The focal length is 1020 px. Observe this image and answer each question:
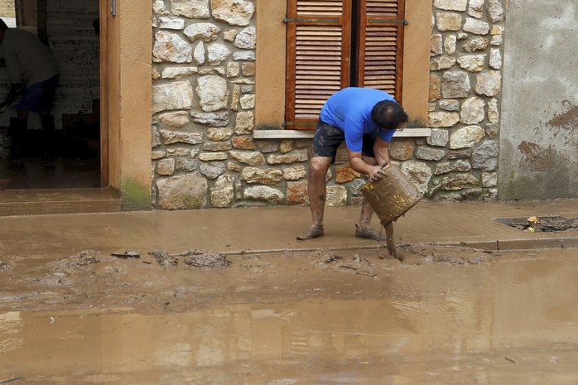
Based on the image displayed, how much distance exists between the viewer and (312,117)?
9.75 m

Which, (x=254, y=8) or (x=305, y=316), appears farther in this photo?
(x=254, y=8)

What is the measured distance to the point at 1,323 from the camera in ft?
20.3

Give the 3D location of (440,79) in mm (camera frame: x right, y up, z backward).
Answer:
(1494, 1113, -10081)

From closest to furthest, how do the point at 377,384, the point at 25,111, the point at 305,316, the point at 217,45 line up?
the point at 377,384
the point at 305,316
the point at 217,45
the point at 25,111

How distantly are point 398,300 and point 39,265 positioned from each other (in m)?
2.62

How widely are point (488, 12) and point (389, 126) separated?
9.91 ft

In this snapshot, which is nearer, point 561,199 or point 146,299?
point 146,299

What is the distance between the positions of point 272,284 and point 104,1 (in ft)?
13.0

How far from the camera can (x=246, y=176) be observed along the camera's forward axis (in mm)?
9702

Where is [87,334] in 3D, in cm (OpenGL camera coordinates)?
(-120, -84, -602)

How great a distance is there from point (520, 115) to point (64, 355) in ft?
20.2

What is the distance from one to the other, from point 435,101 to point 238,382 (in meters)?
5.52

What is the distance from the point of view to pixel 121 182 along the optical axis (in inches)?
370

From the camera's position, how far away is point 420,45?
9974 millimetres

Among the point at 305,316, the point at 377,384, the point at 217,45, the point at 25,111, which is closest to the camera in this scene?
the point at 377,384

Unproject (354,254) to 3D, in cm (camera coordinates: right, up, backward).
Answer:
(52, -49, -809)

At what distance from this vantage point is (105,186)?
32.8ft

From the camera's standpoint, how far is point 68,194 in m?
9.57

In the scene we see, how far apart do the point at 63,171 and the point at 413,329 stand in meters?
6.15

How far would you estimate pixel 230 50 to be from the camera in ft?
31.2

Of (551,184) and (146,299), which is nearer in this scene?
(146,299)

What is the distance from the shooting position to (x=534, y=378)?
5.40m
